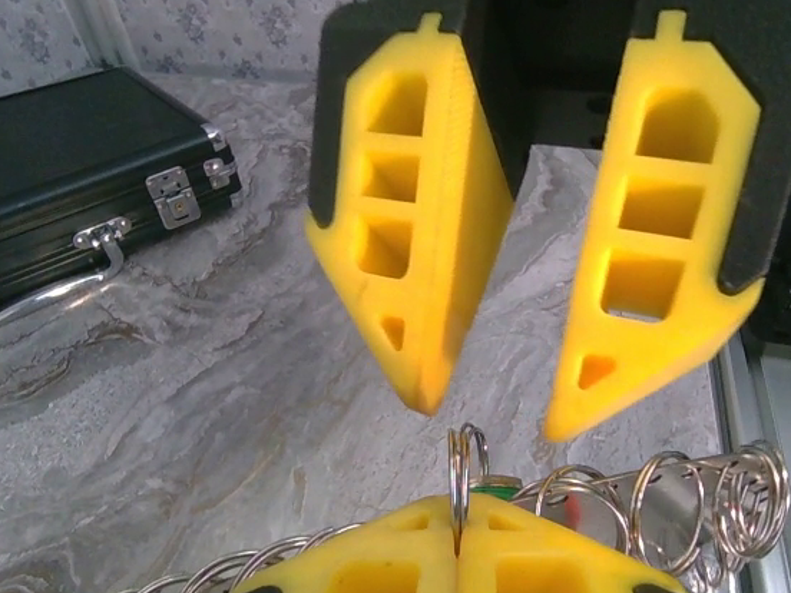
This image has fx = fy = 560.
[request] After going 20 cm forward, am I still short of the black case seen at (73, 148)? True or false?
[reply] True
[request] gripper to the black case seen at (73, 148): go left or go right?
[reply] Left
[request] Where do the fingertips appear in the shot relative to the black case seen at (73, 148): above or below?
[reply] Below
